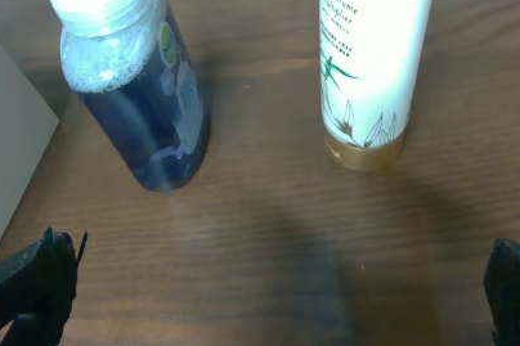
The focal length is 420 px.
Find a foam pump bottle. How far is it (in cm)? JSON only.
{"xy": [124, 57], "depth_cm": 18.9}
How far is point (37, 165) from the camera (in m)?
0.283
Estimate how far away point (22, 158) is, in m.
0.270
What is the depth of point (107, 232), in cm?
24.3
